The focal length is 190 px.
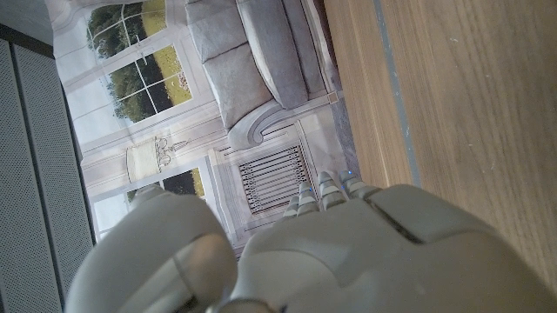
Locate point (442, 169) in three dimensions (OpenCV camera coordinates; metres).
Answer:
(0.187, 0.008, 0.216)

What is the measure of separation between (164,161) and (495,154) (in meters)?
0.69

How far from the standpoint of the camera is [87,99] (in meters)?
0.62

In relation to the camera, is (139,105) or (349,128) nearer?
(349,128)

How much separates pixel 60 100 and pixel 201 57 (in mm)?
1198

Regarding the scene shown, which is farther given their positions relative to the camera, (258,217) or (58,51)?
(58,51)

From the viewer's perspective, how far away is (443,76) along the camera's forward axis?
187mm

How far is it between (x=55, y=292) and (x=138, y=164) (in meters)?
0.97

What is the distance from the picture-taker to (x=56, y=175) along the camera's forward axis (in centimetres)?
106.7

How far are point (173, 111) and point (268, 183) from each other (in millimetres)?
363

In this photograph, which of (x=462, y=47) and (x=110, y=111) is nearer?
(x=462, y=47)

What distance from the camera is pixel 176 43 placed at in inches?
22.37

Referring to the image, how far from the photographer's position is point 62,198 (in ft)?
3.49

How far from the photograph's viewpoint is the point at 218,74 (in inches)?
22.53

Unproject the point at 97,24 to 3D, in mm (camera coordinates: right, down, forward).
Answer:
(-556, -395, 608)

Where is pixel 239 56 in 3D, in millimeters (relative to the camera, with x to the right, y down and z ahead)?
(-100, -279, 556)

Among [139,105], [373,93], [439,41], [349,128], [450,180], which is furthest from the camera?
[139,105]

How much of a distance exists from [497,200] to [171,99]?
0.70 m

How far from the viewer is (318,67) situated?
0.55 meters

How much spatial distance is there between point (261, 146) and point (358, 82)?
29.0 cm

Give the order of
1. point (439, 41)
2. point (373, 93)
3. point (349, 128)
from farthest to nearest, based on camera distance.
1. point (349, 128)
2. point (373, 93)
3. point (439, 41)

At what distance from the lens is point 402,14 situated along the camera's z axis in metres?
0.23

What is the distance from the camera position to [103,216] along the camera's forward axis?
61.4 centimetres
